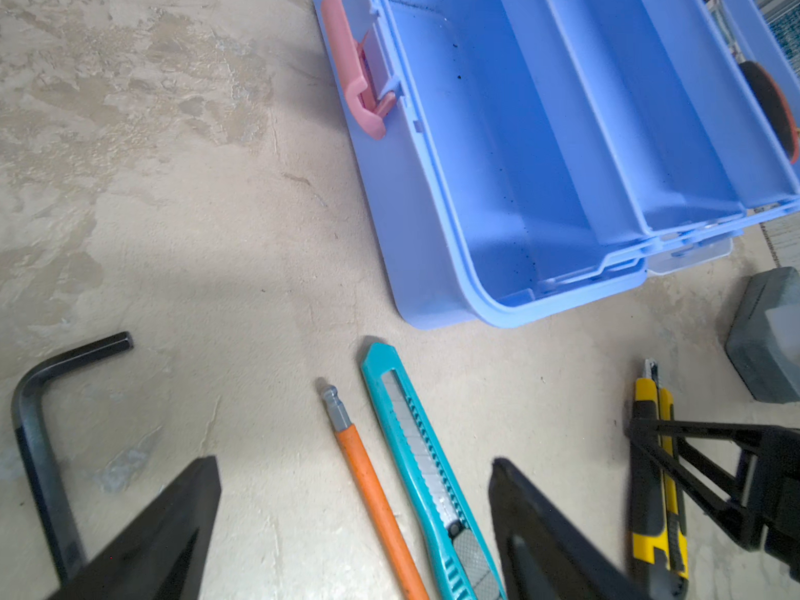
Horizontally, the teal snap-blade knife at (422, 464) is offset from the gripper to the right.
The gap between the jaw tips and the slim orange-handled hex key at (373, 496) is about 9 centimetres.
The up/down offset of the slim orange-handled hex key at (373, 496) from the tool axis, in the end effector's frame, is 8 centimetres down.
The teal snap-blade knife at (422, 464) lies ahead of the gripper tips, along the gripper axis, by 6 centimetres.
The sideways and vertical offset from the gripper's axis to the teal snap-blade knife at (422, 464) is 4 centimetres right and 8 centimetres down.
